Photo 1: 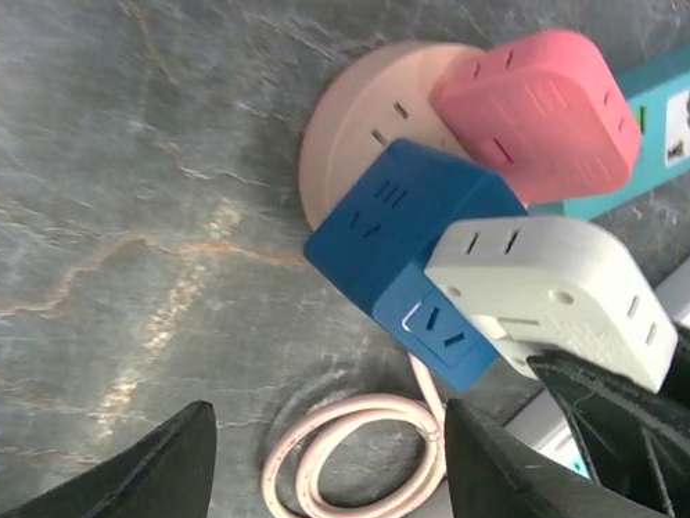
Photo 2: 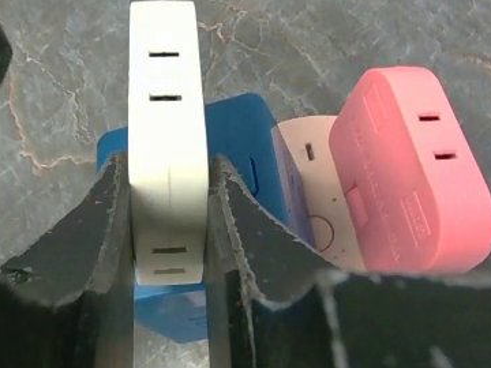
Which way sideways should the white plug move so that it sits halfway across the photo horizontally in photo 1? left
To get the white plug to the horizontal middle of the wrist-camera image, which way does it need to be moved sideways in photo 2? right
